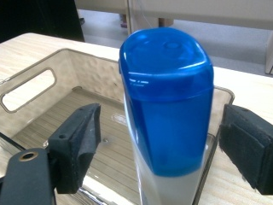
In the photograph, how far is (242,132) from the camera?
7.9 cm

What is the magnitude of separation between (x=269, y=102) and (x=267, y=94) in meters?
0.020

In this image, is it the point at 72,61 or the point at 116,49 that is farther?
the point at 116,49

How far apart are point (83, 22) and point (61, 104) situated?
8.147ft

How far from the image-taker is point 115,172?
22.0 cm

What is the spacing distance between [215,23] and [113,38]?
3.513ft

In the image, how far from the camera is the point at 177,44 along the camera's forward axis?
7.0 cm

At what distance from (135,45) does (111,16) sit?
278.6 centimetres

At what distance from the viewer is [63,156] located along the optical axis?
0.223 ft

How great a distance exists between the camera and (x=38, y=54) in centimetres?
46.9

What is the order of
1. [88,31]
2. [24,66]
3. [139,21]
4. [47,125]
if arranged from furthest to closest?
1. [88,31]
2. [139,21]
3. [24,66]
4. [47,125]

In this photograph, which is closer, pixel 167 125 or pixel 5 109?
pixel 167 125

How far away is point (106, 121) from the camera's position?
27.9 centimetres

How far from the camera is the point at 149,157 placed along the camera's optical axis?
0.069 m

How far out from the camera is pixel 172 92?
0.189 ft

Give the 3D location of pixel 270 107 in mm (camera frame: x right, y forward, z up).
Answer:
(206, 276, -7)

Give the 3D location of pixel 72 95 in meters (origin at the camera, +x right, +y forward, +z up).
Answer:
(-0.112, 0.332, 0.013)

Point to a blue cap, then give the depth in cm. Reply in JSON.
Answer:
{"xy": [166, 98], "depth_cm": 5.8}
